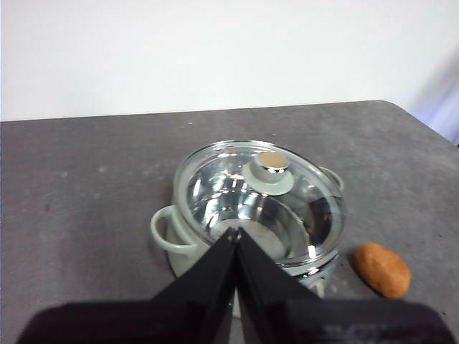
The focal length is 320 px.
Depth reading at the potato?
49.8 cm
Please say distance from gripper finger tip until the pot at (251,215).
43.7 cm
Which way must you shift to be aligned with the potato: left or right?
Right
